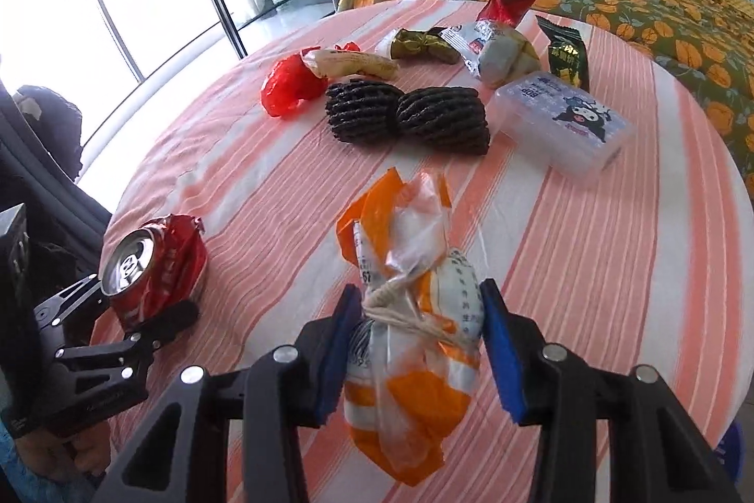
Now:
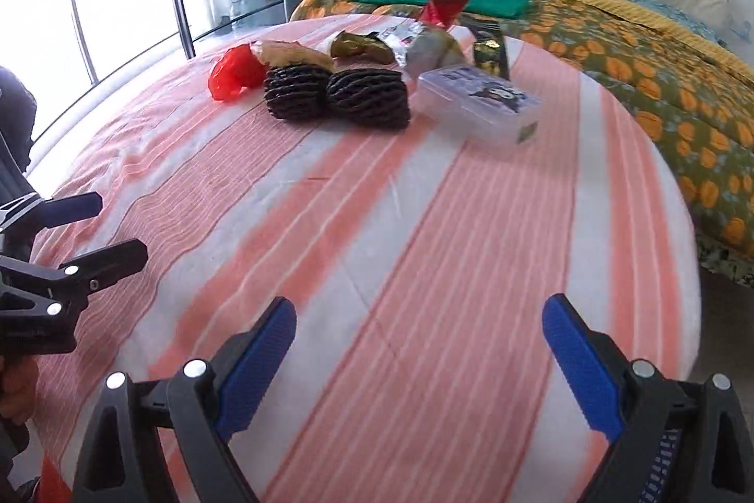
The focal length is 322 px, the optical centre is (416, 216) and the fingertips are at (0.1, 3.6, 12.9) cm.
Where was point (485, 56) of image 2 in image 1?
[563, 62]
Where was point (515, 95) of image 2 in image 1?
[599, 115]
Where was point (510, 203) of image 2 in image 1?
[596, 245]
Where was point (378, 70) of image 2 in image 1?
[453, 90]
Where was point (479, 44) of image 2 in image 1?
[555, 48]
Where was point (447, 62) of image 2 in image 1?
[522, 69]
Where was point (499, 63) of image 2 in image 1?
[579, 72]
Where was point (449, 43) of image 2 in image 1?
[522, 45]
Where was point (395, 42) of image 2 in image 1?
[462, 44]
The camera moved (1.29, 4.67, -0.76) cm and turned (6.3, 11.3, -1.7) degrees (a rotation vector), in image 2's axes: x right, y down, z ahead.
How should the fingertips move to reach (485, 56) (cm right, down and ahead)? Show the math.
Same point in image 1: (563, 62)
Lens distortion: noticeable, but triangulation still works here
Without the rotation = (563, 62) rotated by (-6.3, -11.3, 1.7) degrees = (491, 115)
Disparity in y = 115 - 56 = 59 px
Pixels from centre = 115 - 216 = -101 px
Depth = (focal length · move down - pixels from centre · move ahead) / disparity = (322 · 4.67 - (-101) · (-0.76)) / 59 = (1503.74 - 76.76) / 59 = 1426.98 / 59 = 24.2 cm
Right of the camera ≈ 5.8 cm
Down from the camera ≈ -13.5 cm
Offset = (right, down, depth) - fingertips = (5.8, -13.5, 24.2) - (0.1, 3.6, 12.9) = (5.7, -17.1, 11.3) cm
Between the fingers? no
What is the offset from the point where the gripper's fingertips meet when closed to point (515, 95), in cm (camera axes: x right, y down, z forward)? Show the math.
Same point in image 1: (599, 115)
Lens distortion: noticeable, but triangulation still works here
Without the rotation = (599, 115) rotated by (-6.3, -11.3, 1.7) degrees = (521, 163)
Disparity in y = 163 - 95 = 68 px
Pixels from centre = 163 - 216 = -53 px
Depth = (focal length · move down - pixels from centre · move ahead) / disparity = (322 · 4.67 - (-53) · (-0.76)) / 68 = (1503.74 - 40.28) / 68 = 1463.46 / 68 = 21.5 cm
Right of the camera ≈ 7.2 cm
Down from the camera ≈ -8.8 cm
Offset = (right, down, depth) - fingertips = (7.2, -8.8, 21.5) - (0.1, 3.6, 12.9) = (7.1, -12.4, 8.6) cm
Between the fingers? no
